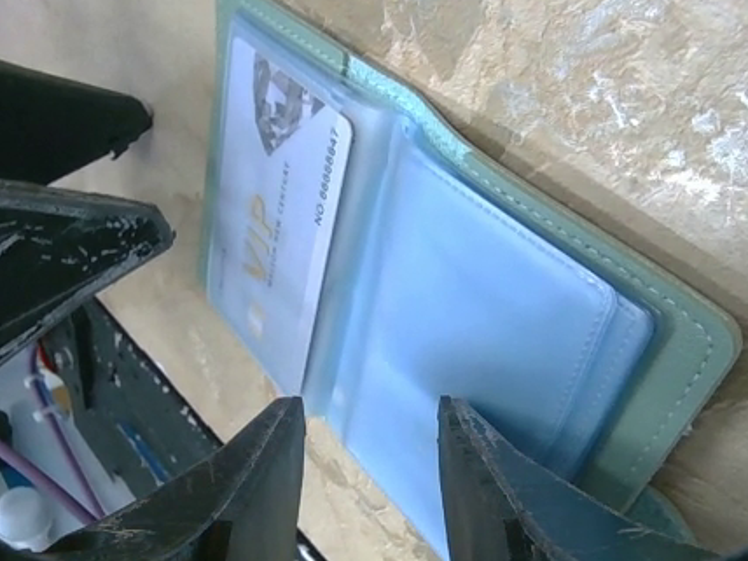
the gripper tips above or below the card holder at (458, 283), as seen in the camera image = below
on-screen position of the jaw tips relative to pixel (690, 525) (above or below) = above
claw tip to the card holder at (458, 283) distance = 3.5 cm
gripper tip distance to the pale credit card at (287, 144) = 6.8 cm
